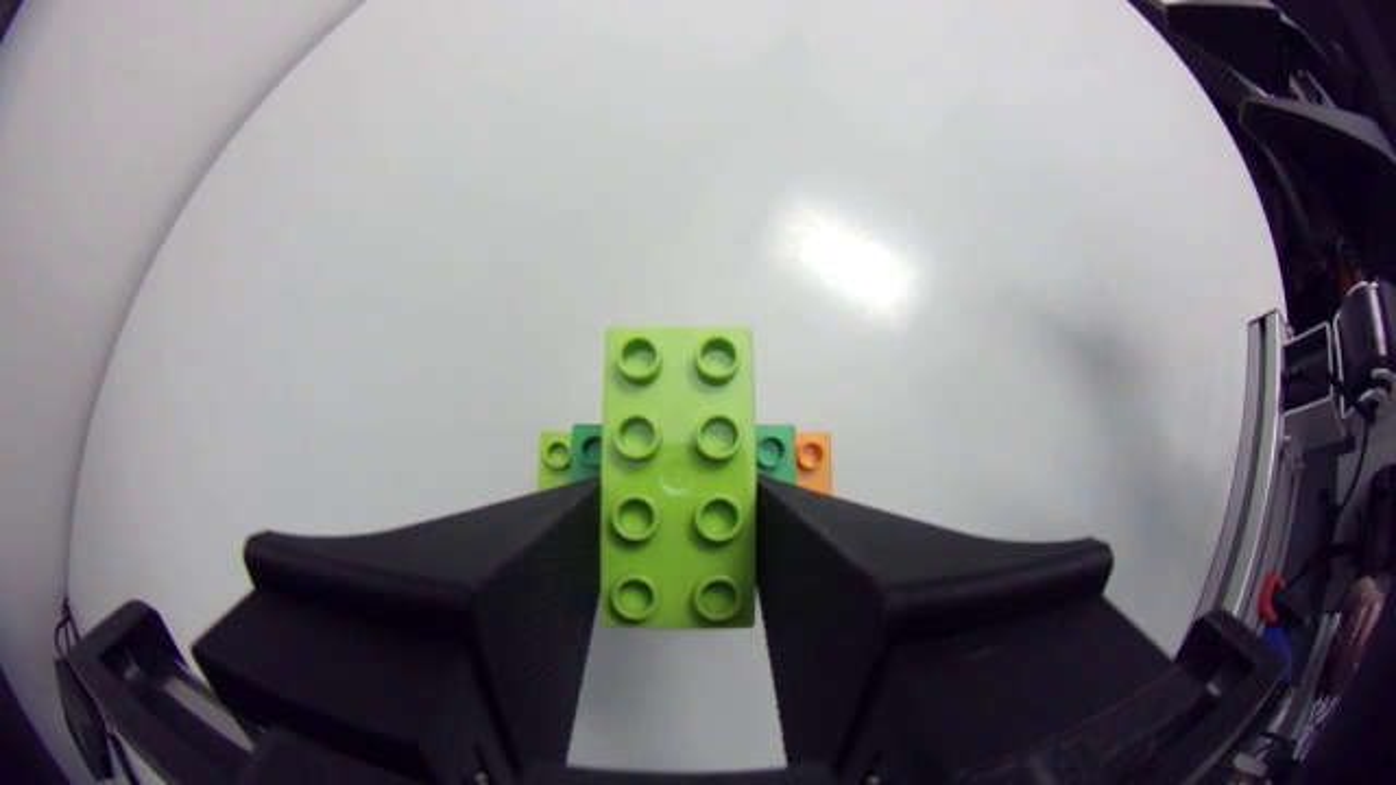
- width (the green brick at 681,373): 1.2 in
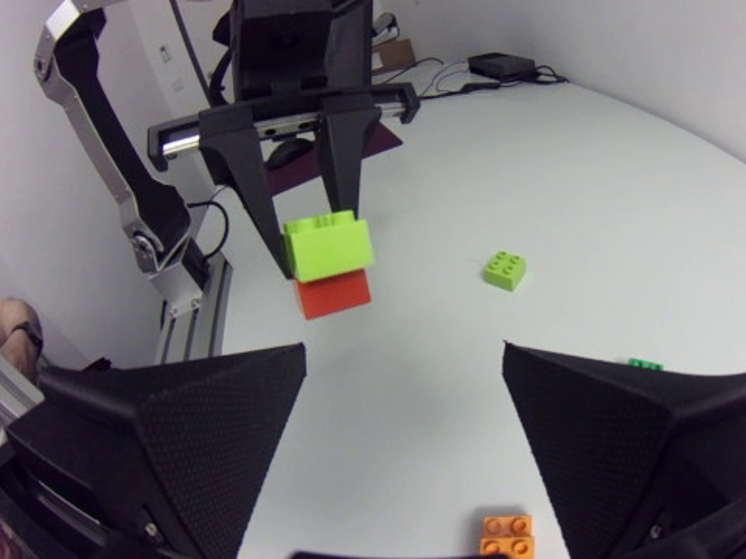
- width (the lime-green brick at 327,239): 1.3 in
